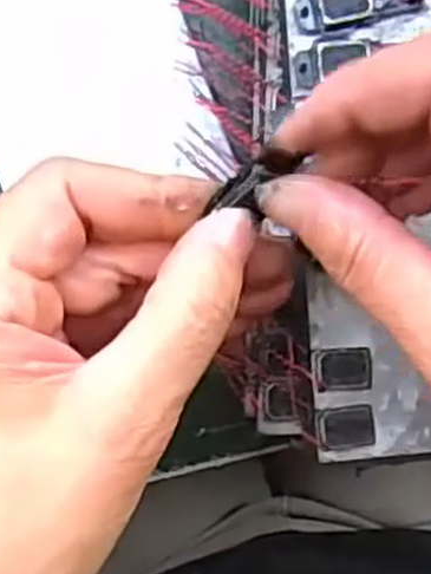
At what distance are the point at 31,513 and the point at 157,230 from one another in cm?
7.4

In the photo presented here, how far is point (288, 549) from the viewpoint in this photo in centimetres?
41.5

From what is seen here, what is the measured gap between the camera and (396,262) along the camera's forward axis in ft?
0.70

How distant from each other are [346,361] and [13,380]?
0.11 meters

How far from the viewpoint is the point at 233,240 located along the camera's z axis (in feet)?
0.72

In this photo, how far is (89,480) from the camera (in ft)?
0.66

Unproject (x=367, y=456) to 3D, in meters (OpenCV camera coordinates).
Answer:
(0.047, 0.052, 0.273)

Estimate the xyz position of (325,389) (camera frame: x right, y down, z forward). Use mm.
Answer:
(33, 31, 274)

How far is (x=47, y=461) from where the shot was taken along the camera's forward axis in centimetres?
20.2

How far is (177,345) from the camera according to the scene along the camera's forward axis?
0.21m

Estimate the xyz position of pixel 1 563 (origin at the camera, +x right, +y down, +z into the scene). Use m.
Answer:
(-0.049, 0.064, 0.203)

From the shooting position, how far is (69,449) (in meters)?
0.20

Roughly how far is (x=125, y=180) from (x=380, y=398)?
0.11m

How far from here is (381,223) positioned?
0.712 ft

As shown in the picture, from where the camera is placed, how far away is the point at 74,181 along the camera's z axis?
0.21m
